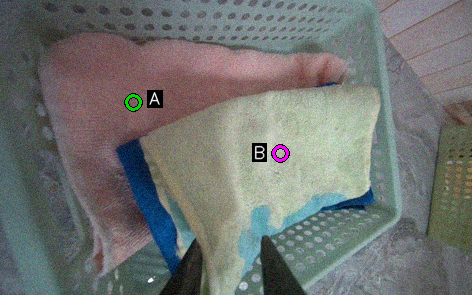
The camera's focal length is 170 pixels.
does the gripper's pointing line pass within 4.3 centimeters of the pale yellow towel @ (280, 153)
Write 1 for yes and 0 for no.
0
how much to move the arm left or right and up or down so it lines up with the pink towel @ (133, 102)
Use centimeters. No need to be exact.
left: 8 centimeters, up: 6 centimeters
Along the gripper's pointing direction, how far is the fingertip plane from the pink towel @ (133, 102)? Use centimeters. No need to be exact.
9 centimeters
